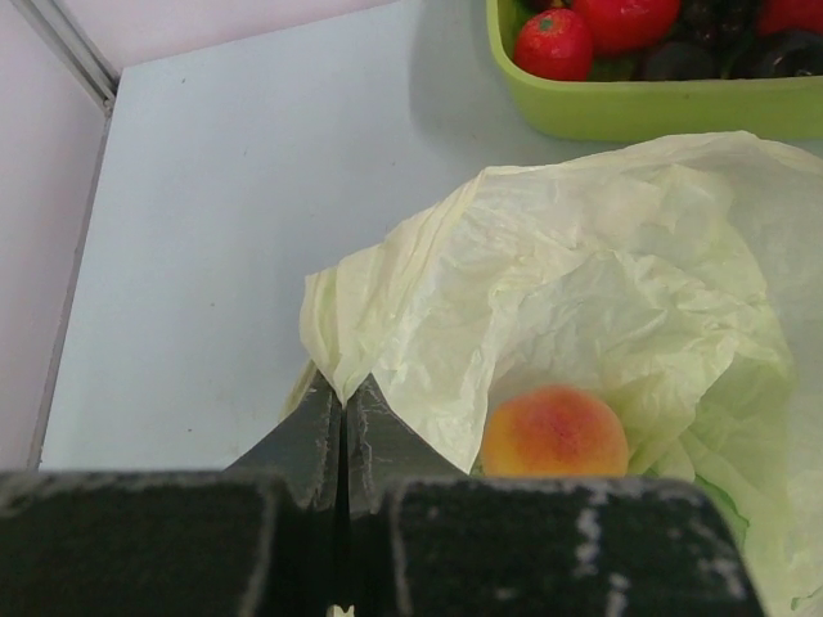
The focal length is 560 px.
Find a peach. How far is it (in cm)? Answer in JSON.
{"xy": [556, 436], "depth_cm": 29.1}
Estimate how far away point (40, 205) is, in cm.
55.6
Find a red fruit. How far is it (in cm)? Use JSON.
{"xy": [552, 54], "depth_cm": 43.6}
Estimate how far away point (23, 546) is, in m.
0.032
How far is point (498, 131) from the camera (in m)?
0.483
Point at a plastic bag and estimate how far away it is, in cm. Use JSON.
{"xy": [661, 273], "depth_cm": 29.7}
